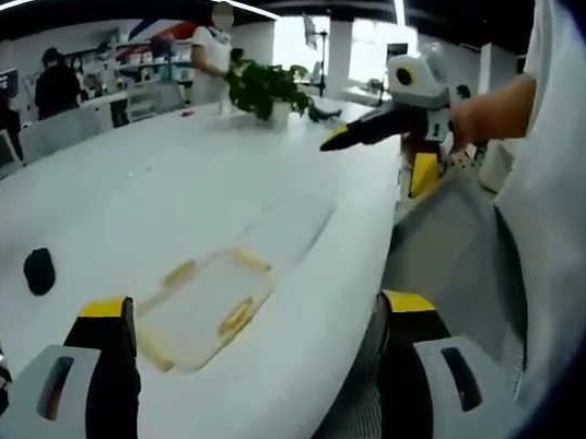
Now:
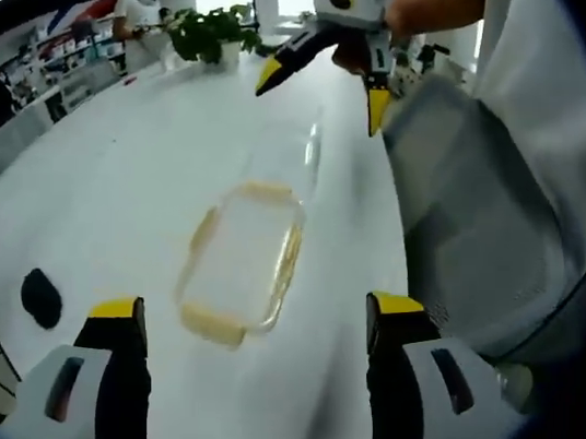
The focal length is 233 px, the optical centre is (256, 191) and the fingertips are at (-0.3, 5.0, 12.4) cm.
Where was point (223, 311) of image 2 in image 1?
[165, 342]
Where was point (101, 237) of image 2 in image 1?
[106, 245]
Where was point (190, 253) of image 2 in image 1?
[161, 288]
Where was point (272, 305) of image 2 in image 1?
[204, 354]
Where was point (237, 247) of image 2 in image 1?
[200, 298]
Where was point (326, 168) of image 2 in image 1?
[320, 249]
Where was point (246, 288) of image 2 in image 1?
[190, 333]
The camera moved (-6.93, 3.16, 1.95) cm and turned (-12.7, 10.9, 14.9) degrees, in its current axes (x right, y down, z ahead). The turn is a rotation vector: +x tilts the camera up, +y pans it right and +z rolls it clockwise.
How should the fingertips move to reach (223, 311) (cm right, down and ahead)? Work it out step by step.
In image 1: (165, 342)
Lens distortion: too large to triangulate
Depth ~ 20.5 cm
Right of the camera ~ -3.2 cm
Down from the camera ~ 11.9 cm
Offset = (right, down, depth) - fingertips = (-3.2, 11.9, 20.5) - (-0.3, 5.0, 12.4) = (-2.9, 6.9, 8.1) cm
Would closing now pinch that exact spot? no
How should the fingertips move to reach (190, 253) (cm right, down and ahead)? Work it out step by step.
In image 1: (161, 288)
Lens distortion: too large to triangulate
Depth ~ 25.6 cm
Right of the camera ~ -7.6 cm
Down from the camera ~ 7.3 cm
Offset = (right, down, depth) - fingertips = (-7.6, 7.3, 25.6) - (-0.3, 5.0, 12.4) = (-7.3, 2.3, 13.2) cm
Would closing now pinch that exact spot? no
